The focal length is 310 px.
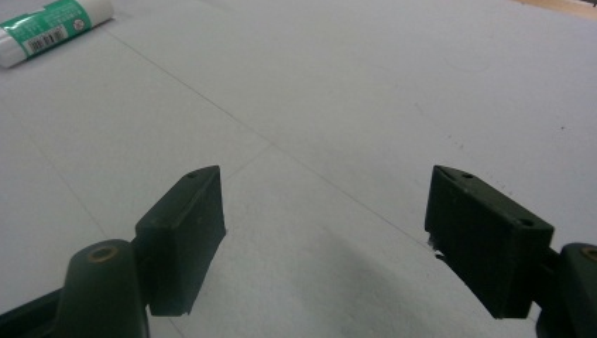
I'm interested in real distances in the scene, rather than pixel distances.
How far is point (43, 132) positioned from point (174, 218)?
171mm

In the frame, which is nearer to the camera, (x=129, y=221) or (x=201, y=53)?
(x=129, y=221)

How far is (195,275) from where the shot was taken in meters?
0.078

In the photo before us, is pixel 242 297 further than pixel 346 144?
No

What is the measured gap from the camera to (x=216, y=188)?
3.75 inches

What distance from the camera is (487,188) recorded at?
0.081 meters

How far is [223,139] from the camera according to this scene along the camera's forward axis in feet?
0.590

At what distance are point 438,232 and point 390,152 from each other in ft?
0.289

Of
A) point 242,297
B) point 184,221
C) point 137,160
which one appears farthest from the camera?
point 137,160

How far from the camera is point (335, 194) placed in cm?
15.6

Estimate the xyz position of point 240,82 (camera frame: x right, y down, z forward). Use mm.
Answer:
(-41, -61, 216)

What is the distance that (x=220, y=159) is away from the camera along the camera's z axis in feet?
0.559

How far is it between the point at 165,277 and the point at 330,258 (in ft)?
0.264

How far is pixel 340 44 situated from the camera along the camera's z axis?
0.249 meters

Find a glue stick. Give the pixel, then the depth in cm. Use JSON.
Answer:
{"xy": [52, 27], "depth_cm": 23.1}

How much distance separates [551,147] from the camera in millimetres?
180

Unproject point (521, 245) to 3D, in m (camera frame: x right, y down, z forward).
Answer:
(0.048, 0.016, 0.066)

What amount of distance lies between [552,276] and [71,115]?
24.1 centimetres
